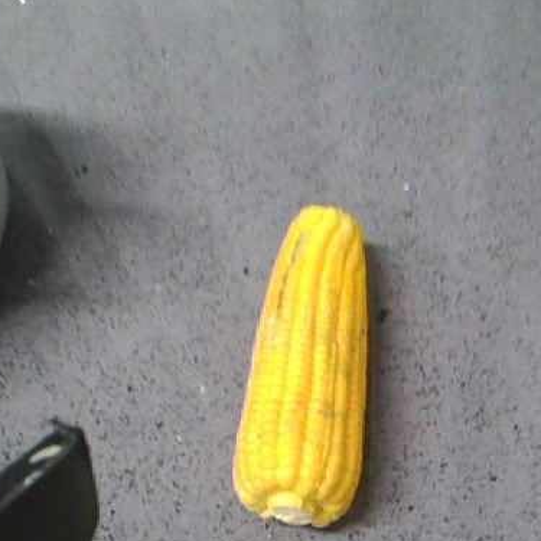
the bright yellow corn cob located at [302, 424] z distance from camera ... 10.4 inches
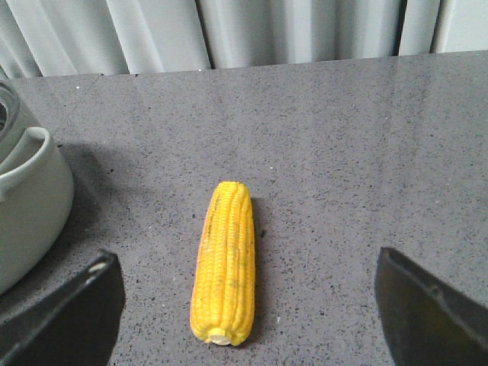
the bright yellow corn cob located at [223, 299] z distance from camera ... 10.9 inches
